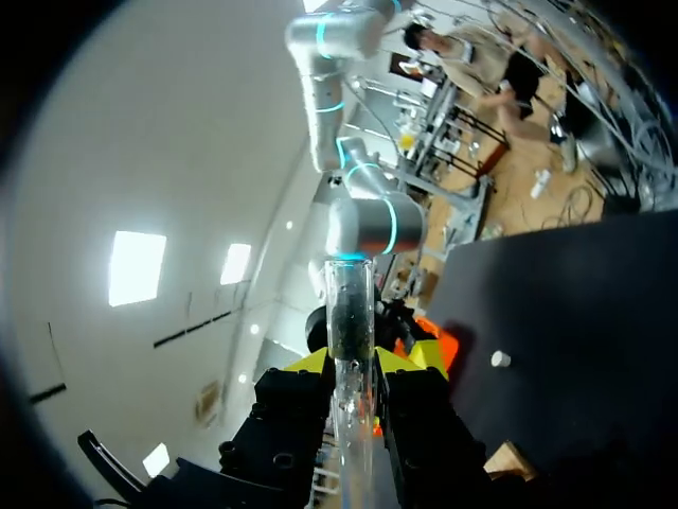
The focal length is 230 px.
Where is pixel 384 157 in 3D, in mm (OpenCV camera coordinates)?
(862, -2778, 5279)

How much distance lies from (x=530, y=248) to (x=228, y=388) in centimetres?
506.9

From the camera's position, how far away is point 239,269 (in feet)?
10.251

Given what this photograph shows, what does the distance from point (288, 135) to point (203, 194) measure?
1.801m

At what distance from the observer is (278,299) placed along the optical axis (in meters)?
5.281

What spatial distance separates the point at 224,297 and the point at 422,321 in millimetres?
3202

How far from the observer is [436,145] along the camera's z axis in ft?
11.401

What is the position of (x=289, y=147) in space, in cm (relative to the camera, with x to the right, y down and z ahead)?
(-98.3, -190.5, 320.1)

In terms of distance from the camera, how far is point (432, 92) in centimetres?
253.2

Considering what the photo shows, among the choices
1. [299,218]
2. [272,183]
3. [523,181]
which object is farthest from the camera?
[299,218]

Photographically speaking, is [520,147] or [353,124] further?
[353,124]

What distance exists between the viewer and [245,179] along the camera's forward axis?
8.057ft

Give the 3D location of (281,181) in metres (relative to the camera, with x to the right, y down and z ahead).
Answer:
(-1.163, -1.408, 3.481)

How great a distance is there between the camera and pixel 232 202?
7.828ft

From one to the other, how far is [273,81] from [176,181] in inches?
65.57

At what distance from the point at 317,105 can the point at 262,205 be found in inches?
120.29

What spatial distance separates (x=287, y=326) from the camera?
17.390 ft

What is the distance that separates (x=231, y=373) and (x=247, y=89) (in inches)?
185.09

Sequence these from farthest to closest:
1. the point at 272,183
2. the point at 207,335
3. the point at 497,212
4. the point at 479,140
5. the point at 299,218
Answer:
1. the point at 299,218
2. the point at 272,183
3. the point at 207,335
4. the point at 479,140
5. the point at 497,212

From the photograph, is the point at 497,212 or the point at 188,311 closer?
the point at 497,212

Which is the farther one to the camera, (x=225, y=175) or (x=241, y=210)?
(x=241, y=210)

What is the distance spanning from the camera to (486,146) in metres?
2.127

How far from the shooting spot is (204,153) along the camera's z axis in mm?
1570
